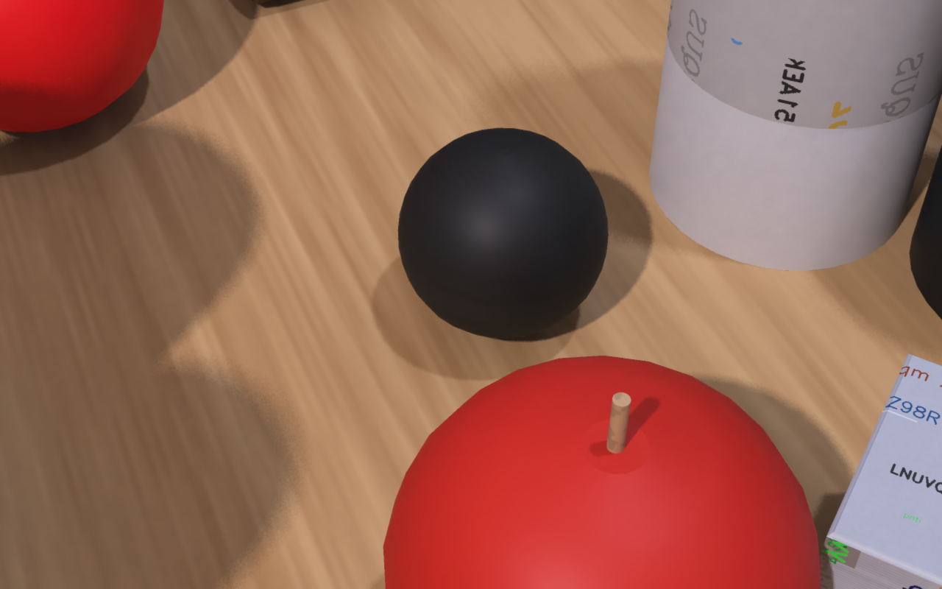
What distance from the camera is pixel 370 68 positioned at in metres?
0.358

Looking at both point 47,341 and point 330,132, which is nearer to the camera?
point 47,341

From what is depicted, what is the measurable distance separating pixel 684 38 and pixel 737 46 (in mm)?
17

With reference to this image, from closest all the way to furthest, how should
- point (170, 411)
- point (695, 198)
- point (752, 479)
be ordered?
1. point (752, 479)
2. point (170, 411)
3. point (695, 198)

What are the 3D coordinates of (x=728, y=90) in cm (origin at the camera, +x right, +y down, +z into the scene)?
(5.2, -4.1, 28.2)

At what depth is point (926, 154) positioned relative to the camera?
335mm

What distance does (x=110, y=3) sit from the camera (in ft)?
1.011

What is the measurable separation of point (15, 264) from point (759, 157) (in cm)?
16.3

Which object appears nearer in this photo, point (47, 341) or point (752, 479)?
point (752, 479)

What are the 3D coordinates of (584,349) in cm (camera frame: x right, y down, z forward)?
(2.4, 1.1, 29.0)

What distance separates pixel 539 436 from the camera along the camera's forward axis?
0.197 meters

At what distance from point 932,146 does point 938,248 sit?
0.055 m

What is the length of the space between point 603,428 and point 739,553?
2.5 cm

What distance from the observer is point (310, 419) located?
10.89 inches

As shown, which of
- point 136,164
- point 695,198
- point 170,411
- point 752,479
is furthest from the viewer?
point 136,164

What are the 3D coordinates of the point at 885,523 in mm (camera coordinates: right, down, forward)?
(63, 35, 212)

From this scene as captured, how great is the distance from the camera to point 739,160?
0.291m

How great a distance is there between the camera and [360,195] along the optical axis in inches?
12.74

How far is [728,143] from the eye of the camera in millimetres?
290

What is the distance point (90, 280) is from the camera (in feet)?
0.995

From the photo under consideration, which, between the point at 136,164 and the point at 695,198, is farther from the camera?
the point at 136,164

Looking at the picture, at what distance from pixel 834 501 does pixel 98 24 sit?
0.186 meters
